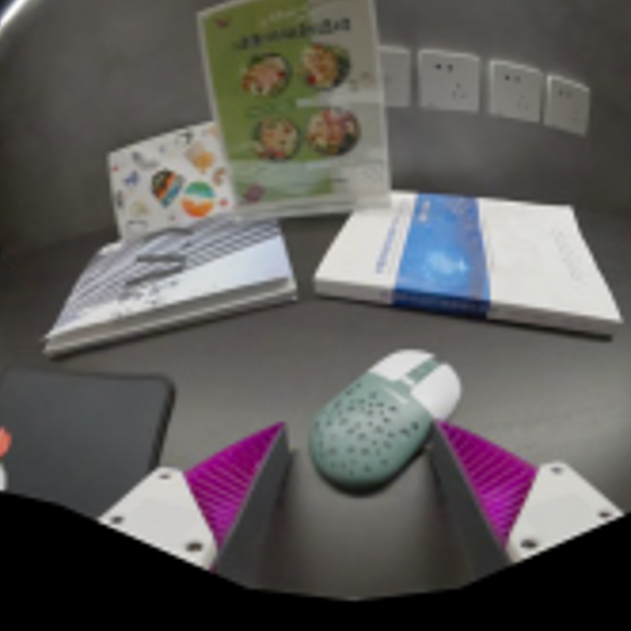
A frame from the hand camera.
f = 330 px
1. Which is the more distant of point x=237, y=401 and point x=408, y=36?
Point x=408, y=36.
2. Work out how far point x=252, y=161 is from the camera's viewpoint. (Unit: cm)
Approximately 39.3cm.
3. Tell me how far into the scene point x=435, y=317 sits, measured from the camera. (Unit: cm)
Approximately 27.9cm.
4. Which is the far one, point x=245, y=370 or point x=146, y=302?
Point x=146, y=302.
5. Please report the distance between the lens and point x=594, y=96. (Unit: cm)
Approximately 28.7cm.
